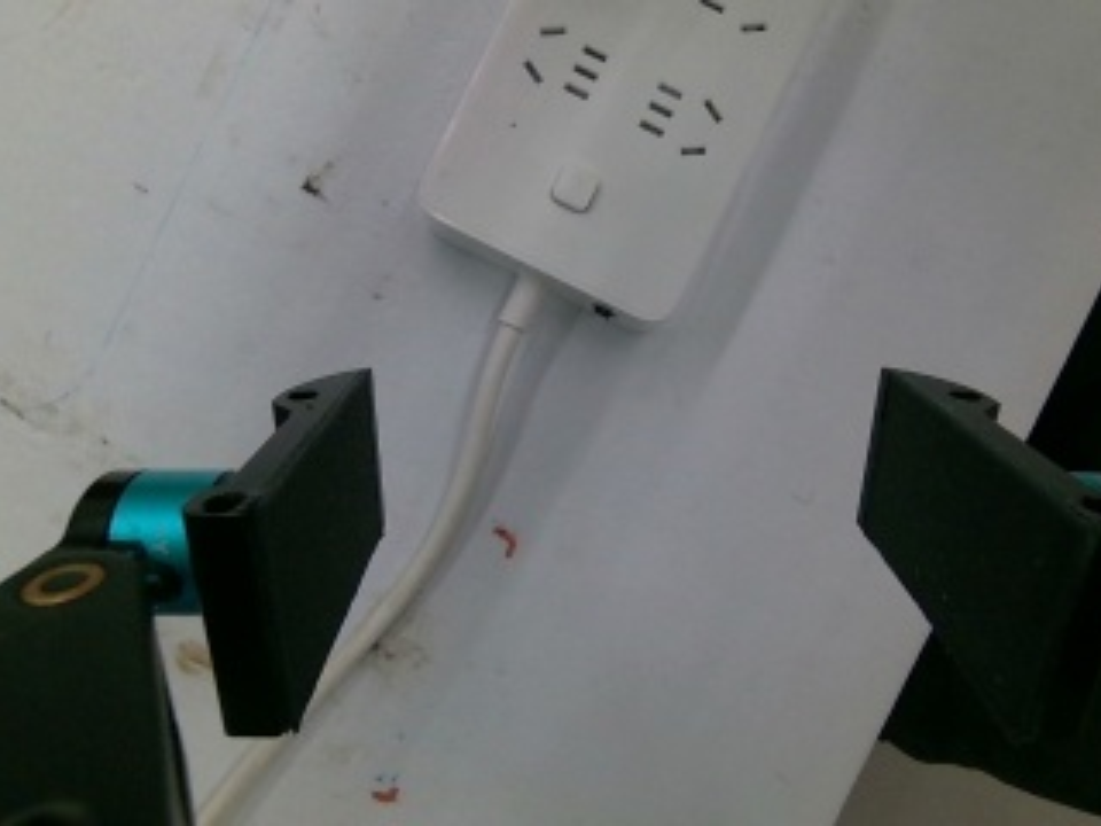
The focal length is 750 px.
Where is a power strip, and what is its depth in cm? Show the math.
Pixel: (621, 101)
Opposite edges: (488, 52), (743, 172)
Size in pixels = √((743 - 488)² + (172 - 52)²) = 282 px
True size ≈ 8.5 cm
Distance = focal length × true size / size in pixels = 750 × 8.5 / 282 = 22.6 cm
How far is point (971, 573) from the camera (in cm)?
8.7
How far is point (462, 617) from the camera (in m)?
0.26
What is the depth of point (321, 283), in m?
0.25
